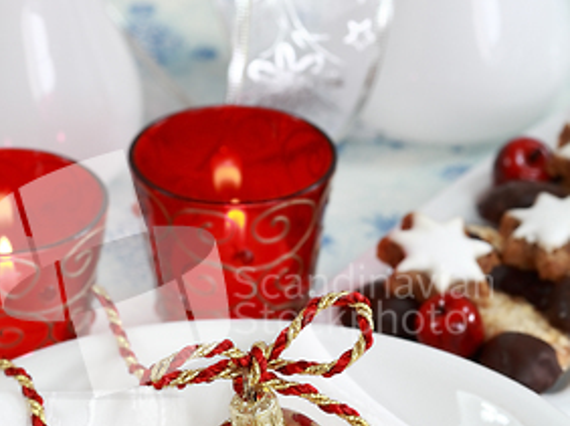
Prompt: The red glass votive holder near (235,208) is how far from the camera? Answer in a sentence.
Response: The z-distance from the camera to the red glass votive holder near (235,208) is 52.3 centimeters.

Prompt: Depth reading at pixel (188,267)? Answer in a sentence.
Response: The camera is separated from pixel (188,267) by 52.5 centimeters.

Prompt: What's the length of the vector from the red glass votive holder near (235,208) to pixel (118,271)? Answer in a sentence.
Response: The direct distance between the red glass votive holder near (235,208) and pixel (118,271) works out to 6.1 centimeters.

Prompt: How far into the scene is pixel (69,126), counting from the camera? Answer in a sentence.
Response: Pixel (69,126) lies at roughly 63.8 centimeters from the camera.

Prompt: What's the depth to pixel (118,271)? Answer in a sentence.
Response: The range from the camera to pixel (118,271) is 56.3 centimeters.

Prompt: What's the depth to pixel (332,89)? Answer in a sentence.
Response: In camera coordinates, pixel (332,89) has a depth of 70.3 centimeters.

